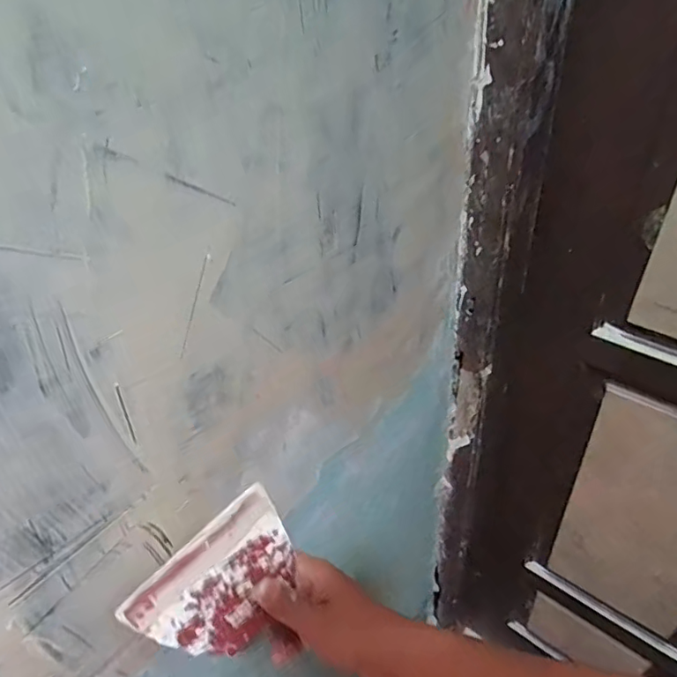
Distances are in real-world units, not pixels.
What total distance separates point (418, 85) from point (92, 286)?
12.01 inches

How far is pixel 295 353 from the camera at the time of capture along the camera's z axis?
454mm

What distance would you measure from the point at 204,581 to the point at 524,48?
0.498 meters

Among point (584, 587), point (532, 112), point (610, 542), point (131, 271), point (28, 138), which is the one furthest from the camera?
point (584, 587)

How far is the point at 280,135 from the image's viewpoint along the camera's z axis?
0.351 meters

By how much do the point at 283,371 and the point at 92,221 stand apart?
0.212m

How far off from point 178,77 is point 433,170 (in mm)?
288

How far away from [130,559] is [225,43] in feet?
1.120

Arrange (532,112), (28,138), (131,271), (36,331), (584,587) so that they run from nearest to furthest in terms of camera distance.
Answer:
1. (28,138)
2. (36,331)
3. (131,271)
4. (532,112)
5. (584,587)

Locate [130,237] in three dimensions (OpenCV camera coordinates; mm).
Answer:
(-113, -55, 294)

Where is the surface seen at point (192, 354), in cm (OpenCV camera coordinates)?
(-9.7, 1.1, 35.9)

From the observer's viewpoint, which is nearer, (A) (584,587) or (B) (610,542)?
(B) (610,542)

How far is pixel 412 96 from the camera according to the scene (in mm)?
440

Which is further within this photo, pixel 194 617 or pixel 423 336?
pixel 423 336

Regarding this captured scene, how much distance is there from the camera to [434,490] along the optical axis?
2.921ft

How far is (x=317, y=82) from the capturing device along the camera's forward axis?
35.7 cm

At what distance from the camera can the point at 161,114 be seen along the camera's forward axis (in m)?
0.281

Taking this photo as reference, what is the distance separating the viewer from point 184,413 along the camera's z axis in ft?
1.238

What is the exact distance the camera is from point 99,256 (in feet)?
0.929

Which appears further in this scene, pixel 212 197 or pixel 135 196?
pixel 212 197

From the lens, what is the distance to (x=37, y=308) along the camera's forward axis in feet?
0.883

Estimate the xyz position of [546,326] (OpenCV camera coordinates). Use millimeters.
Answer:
(270, -15, 705)

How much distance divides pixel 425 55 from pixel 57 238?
31.9cm
